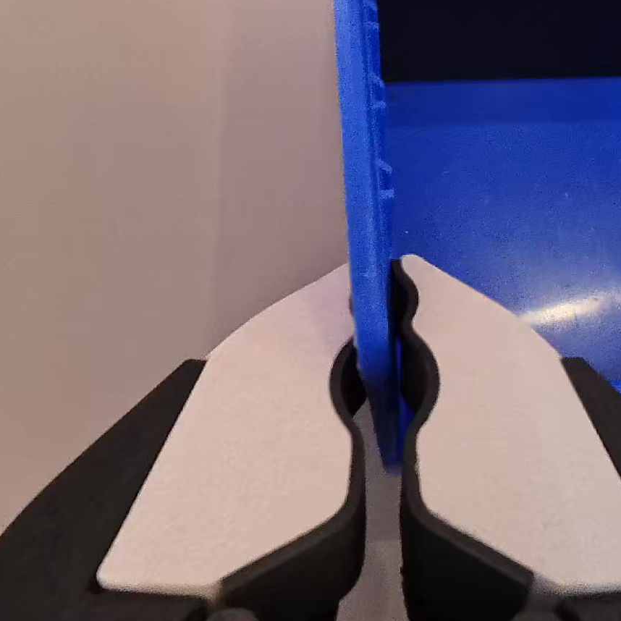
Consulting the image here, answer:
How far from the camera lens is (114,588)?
0.218 feet

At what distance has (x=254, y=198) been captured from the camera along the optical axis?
0.704 ft

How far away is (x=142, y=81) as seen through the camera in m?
0.237

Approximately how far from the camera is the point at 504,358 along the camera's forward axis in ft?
0.299

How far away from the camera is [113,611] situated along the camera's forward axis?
0.210 feet

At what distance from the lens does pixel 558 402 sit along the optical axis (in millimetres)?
82

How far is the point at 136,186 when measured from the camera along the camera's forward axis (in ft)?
0.724
